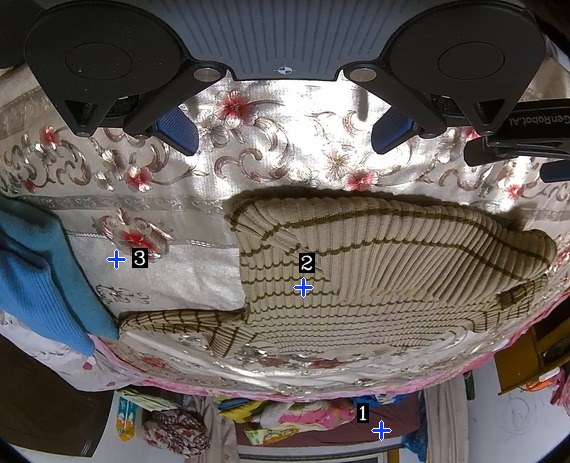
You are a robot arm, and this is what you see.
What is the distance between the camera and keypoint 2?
Approximately 11.1 in
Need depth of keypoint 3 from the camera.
Approximately 11.1 in
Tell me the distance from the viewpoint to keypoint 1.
Approximately 62.4 in
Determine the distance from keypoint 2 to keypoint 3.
Approximately 9.1 in
